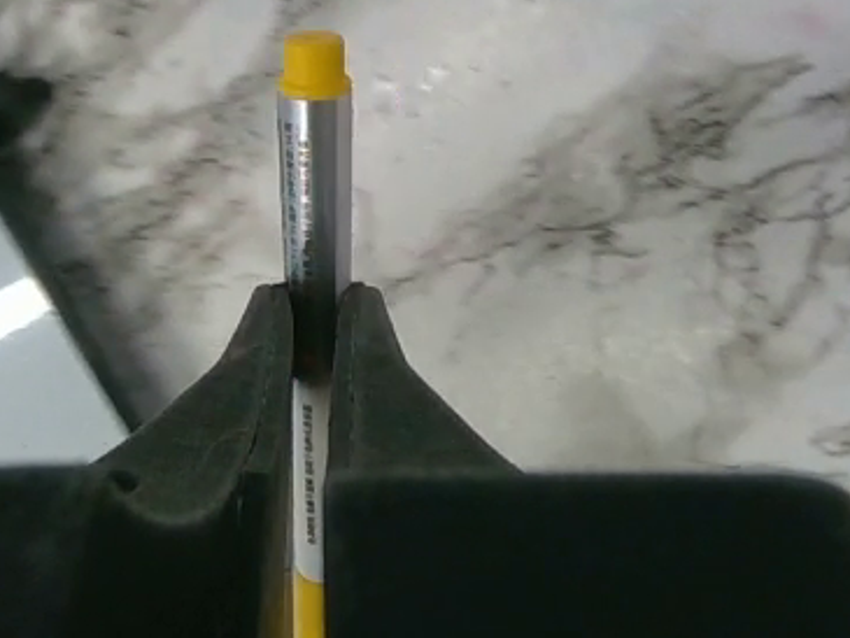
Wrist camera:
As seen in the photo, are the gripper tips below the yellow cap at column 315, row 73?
yes
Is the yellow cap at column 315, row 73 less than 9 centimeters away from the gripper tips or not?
yes
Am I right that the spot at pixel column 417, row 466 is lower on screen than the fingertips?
yes
